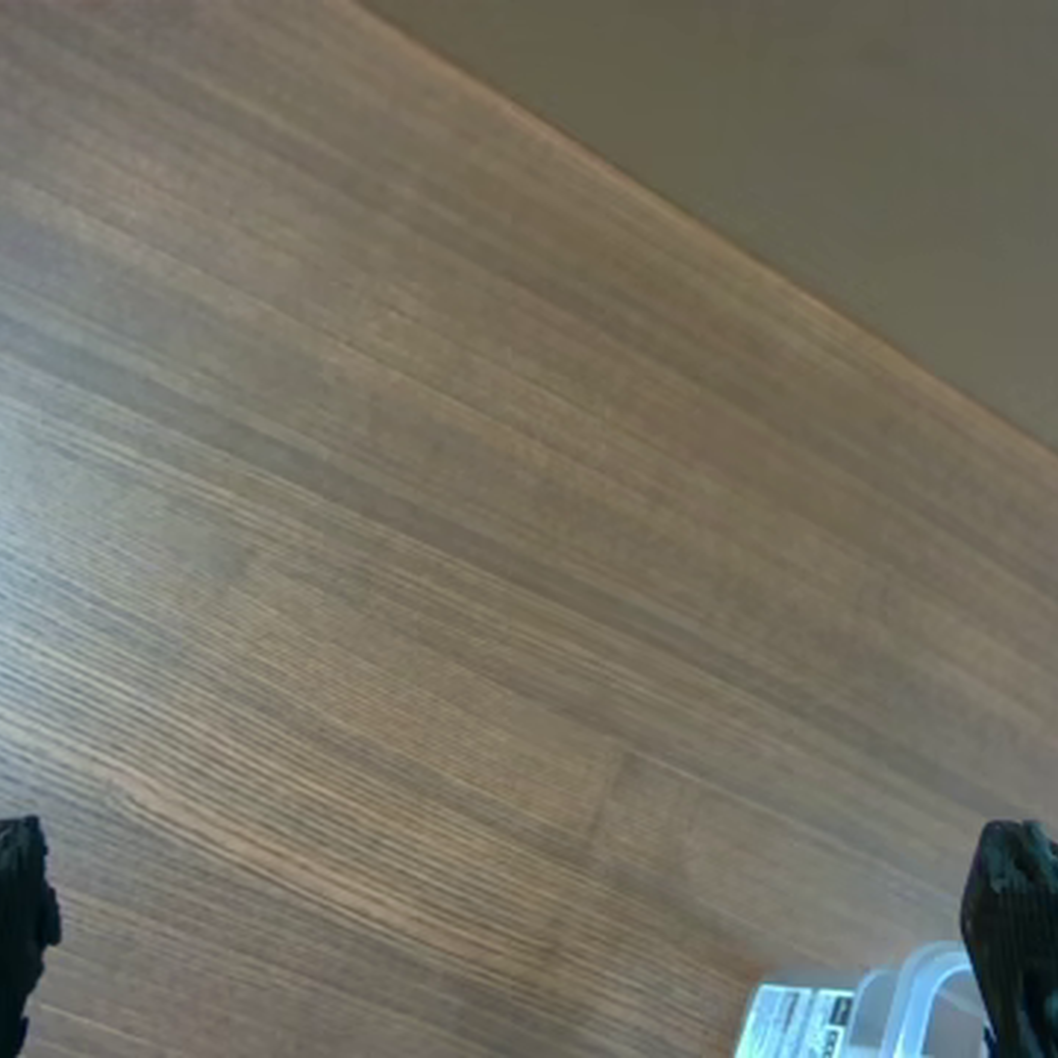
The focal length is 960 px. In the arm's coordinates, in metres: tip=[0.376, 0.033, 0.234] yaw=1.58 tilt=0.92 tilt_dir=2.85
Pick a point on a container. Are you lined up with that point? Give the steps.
Container: at (900, 1015)
Spot straight below the gripper: (233, 917)
Gap right in the image ≈ 0.183 m
Gap up in the image ≈ -0.027 m
Image right, in the arm's axes = (cos(yaw), sin(yaw)) = (cos(1.58), sin(1.58)) = (-0.009, 1.000)
Image up, in the arm's axes = (-sin(yaw), cos(yaw)) = (-1.000, -0.009)
Move = gap right · image right + gap up · image up = 0.183 · (-0.009, 1.000) + (-0.027) · (-1.000, -0.009) = (0.025, 0.183) m
Goal = tip + move = (0.376, 0.033) + (0.025, 0.183) = (0.401, 0.216) m
Distance to move = √(0.025² + 0.183²) = 0.185 m
Lined up (within 0.02 m)? 0.185 ≥ 0.02, so no
